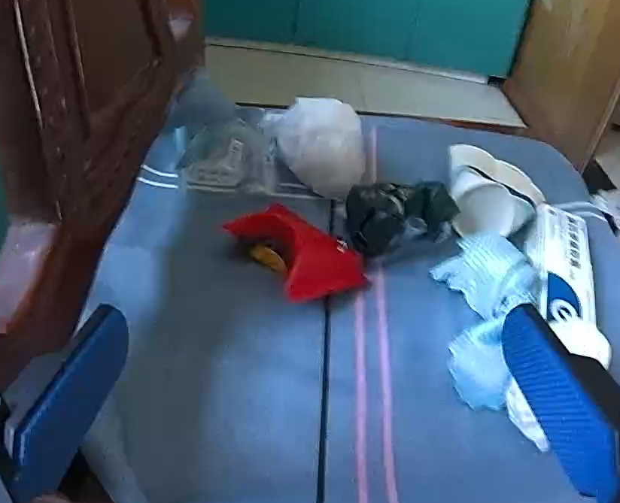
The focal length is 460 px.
> Please tell me whether point column 366, row 83 or point column 183, row 228 is farther from the camera.
point column 366, row 83
> I want to know how far point column 382, row 12 is from the camera.
1.43 metres
> How much distance lies between point column 390, row 17 and point column 183, row 228, point to point?
1.42 metres
